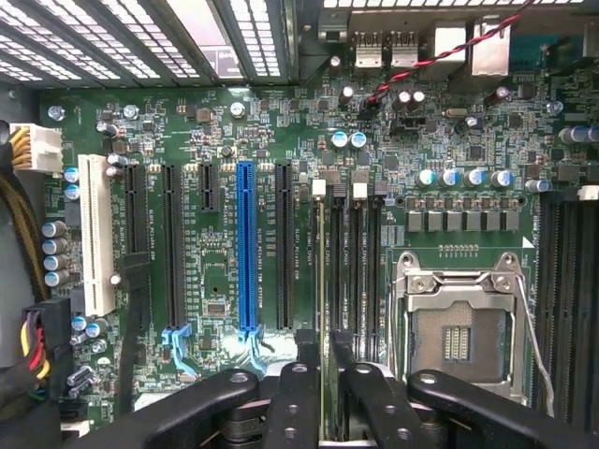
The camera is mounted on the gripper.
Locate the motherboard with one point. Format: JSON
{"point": [282, 140]}
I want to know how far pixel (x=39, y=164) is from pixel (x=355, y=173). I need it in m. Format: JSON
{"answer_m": 0.162}
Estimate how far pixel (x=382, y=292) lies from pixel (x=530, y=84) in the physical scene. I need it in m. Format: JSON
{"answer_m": 0.138}
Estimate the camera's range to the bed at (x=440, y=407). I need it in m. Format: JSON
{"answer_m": null}
